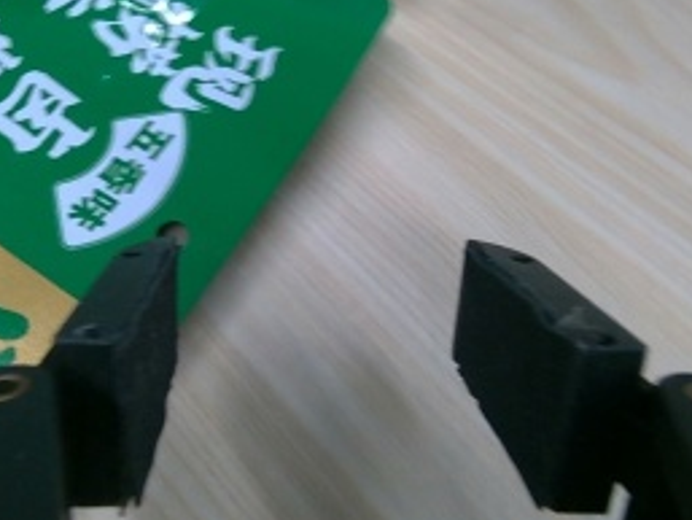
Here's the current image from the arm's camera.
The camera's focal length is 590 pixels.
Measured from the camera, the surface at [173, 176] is 0.130 m away.
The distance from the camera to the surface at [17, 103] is 0.128 m.
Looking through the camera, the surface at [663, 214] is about 0.159 m away.
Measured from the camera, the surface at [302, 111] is 0.145 m away.
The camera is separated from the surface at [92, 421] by 0.064 m.
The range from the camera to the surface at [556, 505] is 0.080 m.
